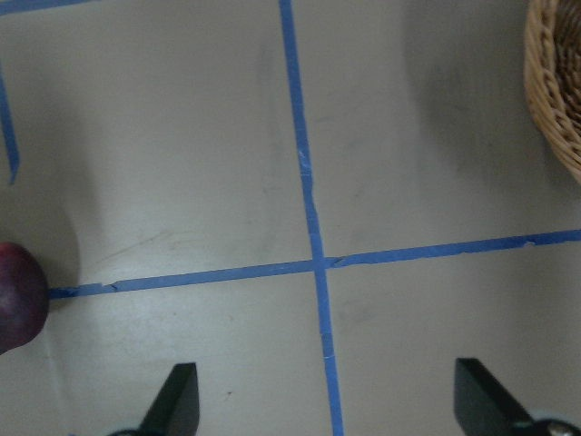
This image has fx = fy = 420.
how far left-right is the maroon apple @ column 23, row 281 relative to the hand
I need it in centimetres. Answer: It's 22.9 centimetres to the left.
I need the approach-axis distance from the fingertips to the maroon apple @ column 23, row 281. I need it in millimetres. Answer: Estimated 177 millimetres.
